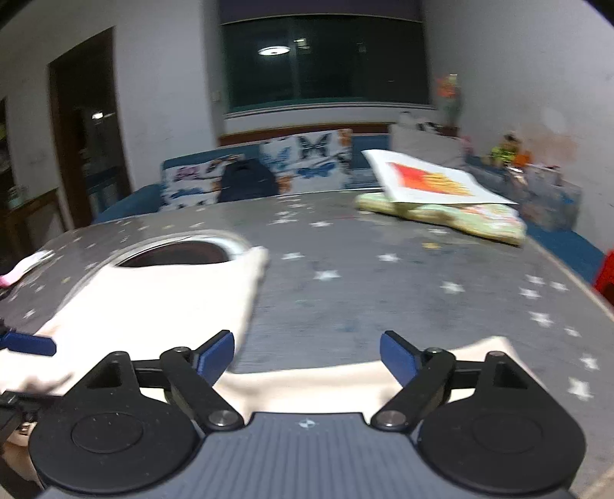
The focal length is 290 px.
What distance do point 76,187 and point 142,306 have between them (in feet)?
9.497

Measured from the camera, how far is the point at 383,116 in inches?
93.06

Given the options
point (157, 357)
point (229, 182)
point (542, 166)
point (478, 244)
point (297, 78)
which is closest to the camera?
point (157, 357)

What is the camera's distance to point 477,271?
309 millimetres

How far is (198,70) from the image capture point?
1.655 metres

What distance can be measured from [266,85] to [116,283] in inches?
106.13

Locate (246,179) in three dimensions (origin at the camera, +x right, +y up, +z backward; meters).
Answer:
(-0.361, 0.515, -1.621)

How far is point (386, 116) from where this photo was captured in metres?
2.365

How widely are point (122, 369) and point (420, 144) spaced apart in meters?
2.135

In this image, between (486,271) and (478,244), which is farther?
(478,244)

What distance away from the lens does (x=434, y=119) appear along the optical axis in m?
2.390

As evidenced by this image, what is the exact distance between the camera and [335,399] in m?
0.176

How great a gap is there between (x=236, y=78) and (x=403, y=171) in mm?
2573

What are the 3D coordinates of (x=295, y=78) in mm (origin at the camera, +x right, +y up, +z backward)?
(-115, 1825, -2349)

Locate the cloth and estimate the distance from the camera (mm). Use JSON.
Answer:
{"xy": [161, 299], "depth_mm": 308}

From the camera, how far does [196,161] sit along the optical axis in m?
1.835

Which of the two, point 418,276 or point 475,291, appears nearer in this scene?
point 475,291

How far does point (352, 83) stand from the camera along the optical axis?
7.834ft
